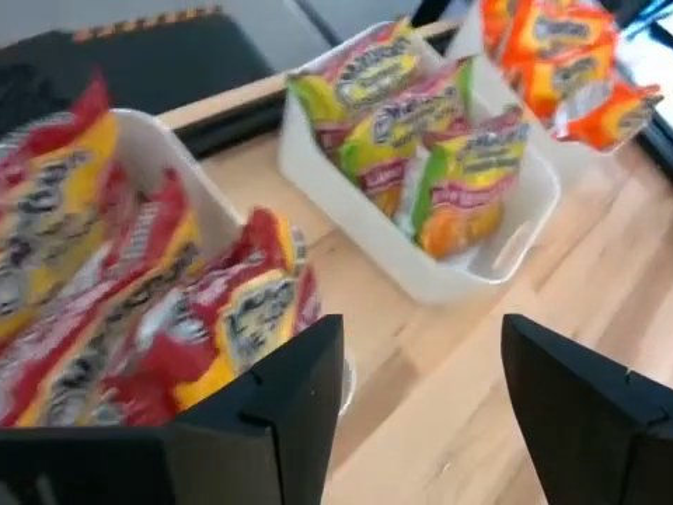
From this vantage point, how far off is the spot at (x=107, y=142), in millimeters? Close to 230 millimeters.
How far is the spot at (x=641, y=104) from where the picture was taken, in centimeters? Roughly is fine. 37 centimeters from the camera.
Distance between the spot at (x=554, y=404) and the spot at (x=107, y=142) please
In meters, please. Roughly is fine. Approximately 0.23 meters.
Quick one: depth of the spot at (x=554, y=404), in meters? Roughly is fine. Looks like 0.08 meters.
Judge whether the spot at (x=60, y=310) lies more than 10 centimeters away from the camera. Yep
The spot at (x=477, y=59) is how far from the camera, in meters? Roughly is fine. Somewhere near 0.42 meters.
